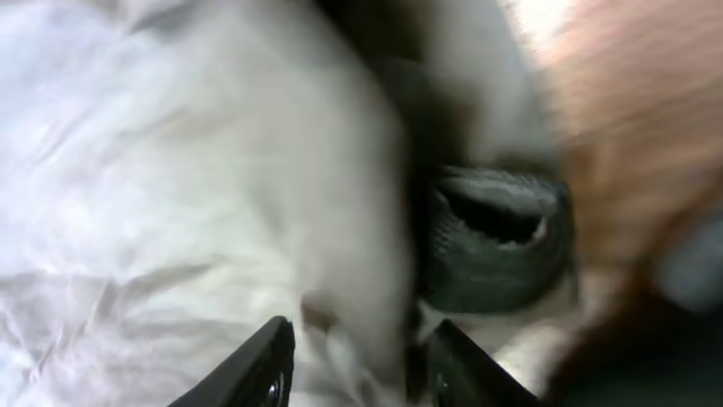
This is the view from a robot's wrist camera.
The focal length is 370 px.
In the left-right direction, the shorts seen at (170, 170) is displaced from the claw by 3.2 inches to the left.
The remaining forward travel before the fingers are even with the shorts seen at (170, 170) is 3.0 inches.
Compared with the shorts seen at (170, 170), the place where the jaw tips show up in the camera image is lower.
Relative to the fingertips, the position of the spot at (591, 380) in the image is lower.
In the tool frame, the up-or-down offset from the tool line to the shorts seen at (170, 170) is 0.7 inches up.
